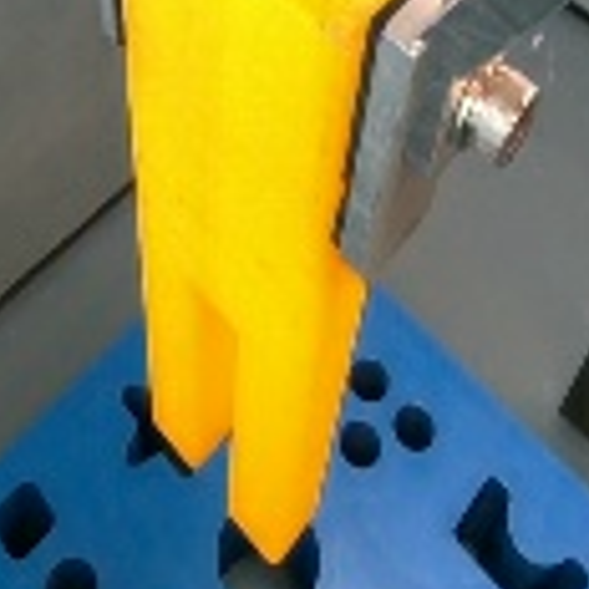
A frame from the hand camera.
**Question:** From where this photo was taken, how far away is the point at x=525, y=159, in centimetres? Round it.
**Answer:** 52 centimetres.

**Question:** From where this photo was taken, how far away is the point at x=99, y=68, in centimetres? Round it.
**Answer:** 46 centimetres.

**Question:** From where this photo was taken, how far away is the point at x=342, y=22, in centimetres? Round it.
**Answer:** 12 centimetres.

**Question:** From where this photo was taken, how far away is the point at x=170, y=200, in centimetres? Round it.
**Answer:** 17 centimetres.

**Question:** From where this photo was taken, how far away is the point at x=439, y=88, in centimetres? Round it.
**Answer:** 11 centimetres.

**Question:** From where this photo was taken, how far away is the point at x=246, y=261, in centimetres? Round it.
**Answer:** 16 centimetres.

